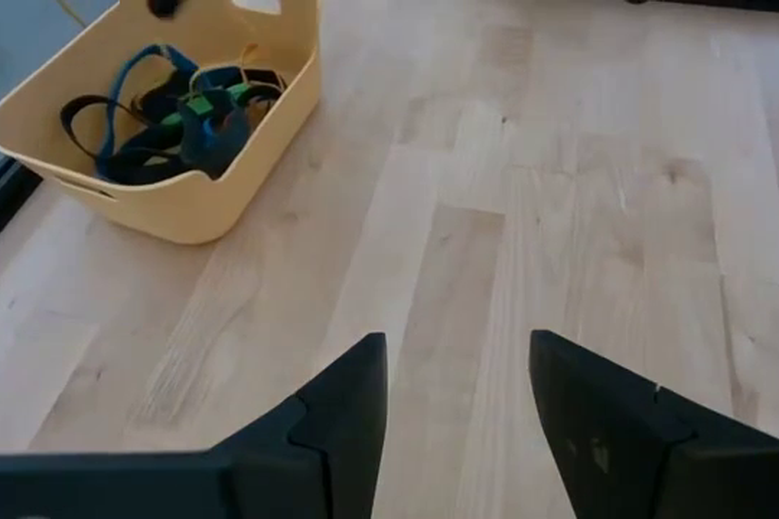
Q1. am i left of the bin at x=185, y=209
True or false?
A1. False

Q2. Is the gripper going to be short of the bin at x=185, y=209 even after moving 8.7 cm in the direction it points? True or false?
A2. True

